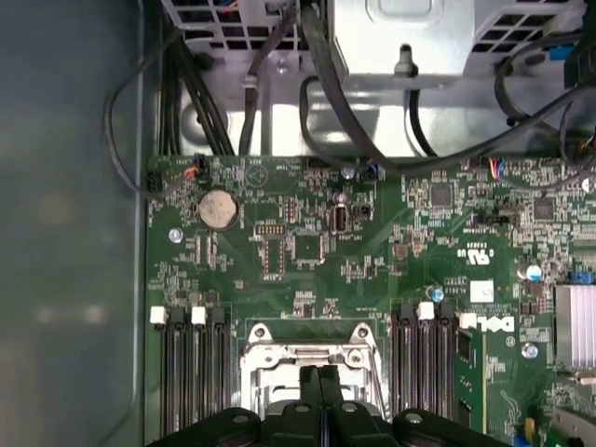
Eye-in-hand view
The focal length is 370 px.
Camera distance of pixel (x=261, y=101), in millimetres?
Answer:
222 millimetres.
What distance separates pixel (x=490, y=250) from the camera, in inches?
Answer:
8.1 inches.
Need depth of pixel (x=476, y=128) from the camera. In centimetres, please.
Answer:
22.2 centimetres.
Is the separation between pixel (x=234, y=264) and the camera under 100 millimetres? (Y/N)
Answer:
N.
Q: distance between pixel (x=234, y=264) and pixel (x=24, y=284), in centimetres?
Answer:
10.3 centimetres.
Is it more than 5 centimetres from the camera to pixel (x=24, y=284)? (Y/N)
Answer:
Y.
